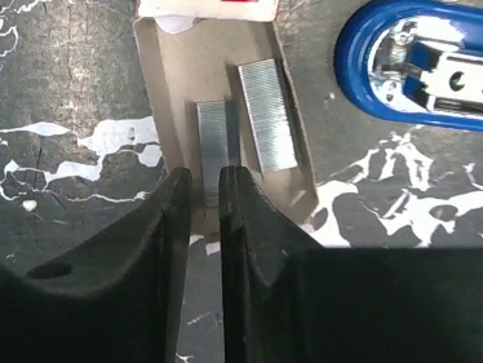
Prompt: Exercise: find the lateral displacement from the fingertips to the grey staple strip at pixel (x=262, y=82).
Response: right: 1.7cm

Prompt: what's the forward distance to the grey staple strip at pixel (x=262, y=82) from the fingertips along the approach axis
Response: 2.2cm

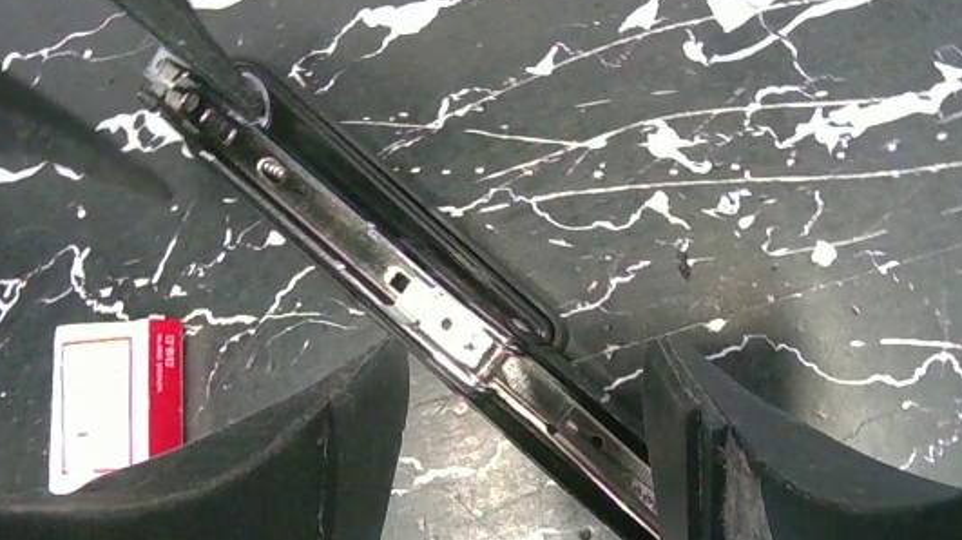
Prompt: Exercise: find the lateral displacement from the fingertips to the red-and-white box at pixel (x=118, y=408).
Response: left: 13.3cm

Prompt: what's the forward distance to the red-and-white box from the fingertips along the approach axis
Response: 2.9cm

